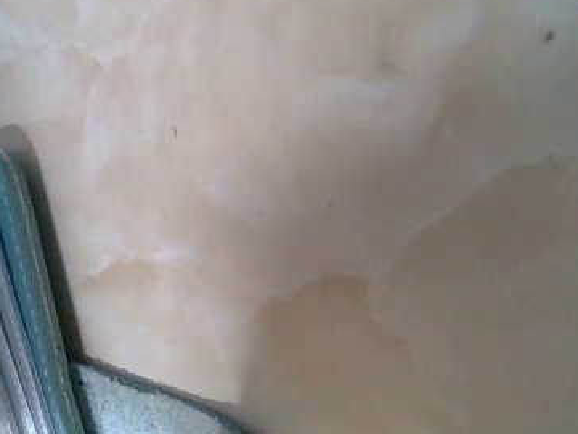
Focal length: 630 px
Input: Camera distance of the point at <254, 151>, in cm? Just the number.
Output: 7.4
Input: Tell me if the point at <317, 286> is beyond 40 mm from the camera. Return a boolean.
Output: true
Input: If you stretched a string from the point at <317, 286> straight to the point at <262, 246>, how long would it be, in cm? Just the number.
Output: 0.9
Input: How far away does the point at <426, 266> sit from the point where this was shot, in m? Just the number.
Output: 0.064
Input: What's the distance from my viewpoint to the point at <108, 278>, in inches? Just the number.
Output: 4.0
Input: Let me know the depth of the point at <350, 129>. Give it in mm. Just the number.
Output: 65
